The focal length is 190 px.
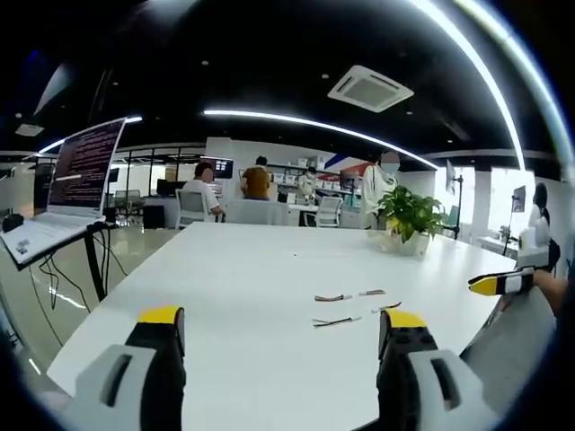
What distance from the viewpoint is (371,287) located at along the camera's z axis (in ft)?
1.50

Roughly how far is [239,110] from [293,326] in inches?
166.17

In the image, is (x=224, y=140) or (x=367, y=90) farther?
(x=224, y=140)

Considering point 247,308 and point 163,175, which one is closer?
point 247,308

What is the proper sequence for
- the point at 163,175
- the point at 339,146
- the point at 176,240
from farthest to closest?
the point at 339,146
the point at 163,175
the point at 176,240

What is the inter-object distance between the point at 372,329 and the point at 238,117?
190.25 inches

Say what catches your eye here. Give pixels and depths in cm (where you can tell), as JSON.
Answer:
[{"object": "white table", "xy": [252, 269], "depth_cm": 53.5}, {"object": "laptop", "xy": [72, 184]}]

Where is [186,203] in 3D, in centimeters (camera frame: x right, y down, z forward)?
(-123.7, -25.2, 214.6)

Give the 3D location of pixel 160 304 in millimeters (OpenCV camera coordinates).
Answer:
(-246, 160, 291)

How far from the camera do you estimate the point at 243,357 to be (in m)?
0.21

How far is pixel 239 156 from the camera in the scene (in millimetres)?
5258

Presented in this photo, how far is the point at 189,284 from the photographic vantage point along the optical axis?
397 millimetres

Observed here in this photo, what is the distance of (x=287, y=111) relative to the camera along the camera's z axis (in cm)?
353.6

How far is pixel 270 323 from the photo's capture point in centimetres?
30.2

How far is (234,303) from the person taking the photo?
0.35m

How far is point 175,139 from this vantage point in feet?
15.58

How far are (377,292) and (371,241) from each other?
25.67 inches

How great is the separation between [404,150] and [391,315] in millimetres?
5786
